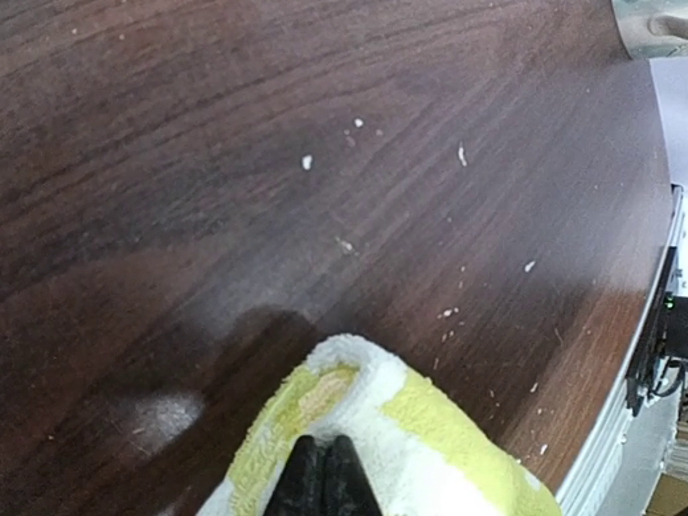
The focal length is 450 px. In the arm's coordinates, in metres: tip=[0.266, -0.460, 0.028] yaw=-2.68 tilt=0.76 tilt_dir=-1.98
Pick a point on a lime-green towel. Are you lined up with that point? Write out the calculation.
Lime-green towel: at (437, 475)
Where the gripper would land if it went straight down: (277, 426)
Error right in the picture ≈ 0.026 m
Error up in the picture ≈ -0.009 m
Picture right, in the arm's axes = (cos(yaw), sin(yaw)) = (cos(-2.68), sin(-2.68)) = (-0.895, -0.445)
Picture up, in the arm's axes = (-sin(yaw), cos(yaw)) = (0.445, -0.895)
Move = error right · picture right + error up · picture up = 0.026 · (-0.895, -0.445) + (-0.009) · (0.445, -0.895) = (-0.027, -0.004) m
Goal = tip + move = (0.266, -0.460) + (-0.027, -0.004) = (0.239, -0.464) m
Length of the move = √((-0.027)² + (-0.004)²) = 0.027 m
Lined up (within 0.02 m)? 0.027 ≥ 0.02, so no
